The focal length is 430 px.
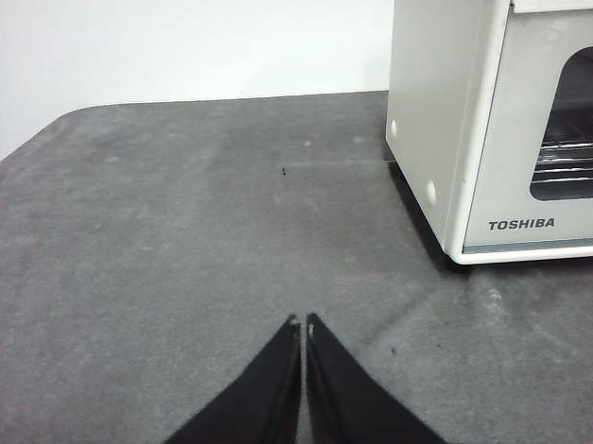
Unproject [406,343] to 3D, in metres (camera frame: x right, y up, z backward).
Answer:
(0.067, -0.075, -0.263)

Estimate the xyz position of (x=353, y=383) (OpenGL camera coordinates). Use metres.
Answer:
(0.011, -0.031, -0.081)

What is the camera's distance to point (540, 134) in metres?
0.23

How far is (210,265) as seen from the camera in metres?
0.34

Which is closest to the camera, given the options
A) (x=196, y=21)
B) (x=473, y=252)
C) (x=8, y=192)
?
(x=473, y=252)

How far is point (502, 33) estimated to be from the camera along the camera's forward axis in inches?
7.91

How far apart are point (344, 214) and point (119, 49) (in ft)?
1.59

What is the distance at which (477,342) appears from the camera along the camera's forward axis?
260 millimetres

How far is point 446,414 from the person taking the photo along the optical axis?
0.729ft

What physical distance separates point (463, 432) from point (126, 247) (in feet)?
0.94

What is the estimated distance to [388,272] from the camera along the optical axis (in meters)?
0.32

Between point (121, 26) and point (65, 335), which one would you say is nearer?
point (65, 335)

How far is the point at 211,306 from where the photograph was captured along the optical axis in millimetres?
301

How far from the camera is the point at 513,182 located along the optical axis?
249mm

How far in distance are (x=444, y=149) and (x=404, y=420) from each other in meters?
0.23

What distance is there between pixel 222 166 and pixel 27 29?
409mm

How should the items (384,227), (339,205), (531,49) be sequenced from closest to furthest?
(531,49) < (384,227) < (339,205)

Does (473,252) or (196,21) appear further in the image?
(196,21)

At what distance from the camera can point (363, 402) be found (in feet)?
0.25

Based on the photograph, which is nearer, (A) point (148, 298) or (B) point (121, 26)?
(A) point (148, 298)

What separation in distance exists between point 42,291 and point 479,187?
31.5 centimetres

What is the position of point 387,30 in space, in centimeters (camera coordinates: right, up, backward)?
(13.8, 29.1, -65.4)

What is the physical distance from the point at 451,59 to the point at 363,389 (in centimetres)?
22.4
